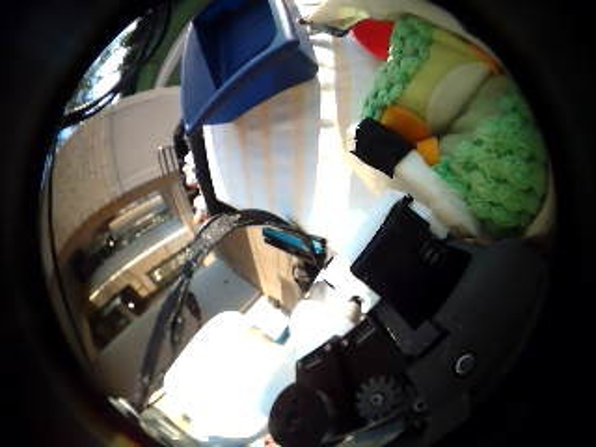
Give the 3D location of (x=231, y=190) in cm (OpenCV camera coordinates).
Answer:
(-16.8, -7.6, 34.2)

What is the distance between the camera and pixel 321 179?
198 millimetres

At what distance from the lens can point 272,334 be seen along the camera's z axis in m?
2.381

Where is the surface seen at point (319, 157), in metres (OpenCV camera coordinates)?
(0.031, -0.087, 0.184)

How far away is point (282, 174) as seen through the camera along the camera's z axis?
0.232 meters

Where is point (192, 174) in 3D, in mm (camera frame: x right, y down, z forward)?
(-552, -245, 622)

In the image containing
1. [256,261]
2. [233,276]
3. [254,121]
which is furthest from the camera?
[233,276]

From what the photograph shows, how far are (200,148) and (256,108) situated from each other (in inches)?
14.31

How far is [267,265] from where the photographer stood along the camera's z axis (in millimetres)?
2246

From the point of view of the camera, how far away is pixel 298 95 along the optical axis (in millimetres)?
154

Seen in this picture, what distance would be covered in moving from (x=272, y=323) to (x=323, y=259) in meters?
3.106

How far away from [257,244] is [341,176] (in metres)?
2.069

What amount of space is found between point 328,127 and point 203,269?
4860 mm

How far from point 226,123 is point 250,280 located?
3.490m

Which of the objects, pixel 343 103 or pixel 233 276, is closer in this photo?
pixel 343 103

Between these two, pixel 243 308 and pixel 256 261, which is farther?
pixel 243 308

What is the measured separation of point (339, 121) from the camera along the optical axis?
0.147 meters

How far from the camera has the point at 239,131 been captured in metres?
0.240

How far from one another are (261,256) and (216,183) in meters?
1.972

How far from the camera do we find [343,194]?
189 millimetres

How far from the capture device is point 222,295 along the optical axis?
304.0 cm

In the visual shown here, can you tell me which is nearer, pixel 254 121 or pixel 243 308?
pixel 254 121

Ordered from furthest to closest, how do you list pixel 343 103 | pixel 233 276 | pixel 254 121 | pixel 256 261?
1. pixel 233 276
2. pixel 256 261
3. pixel 254 121
4. pixel 343 103
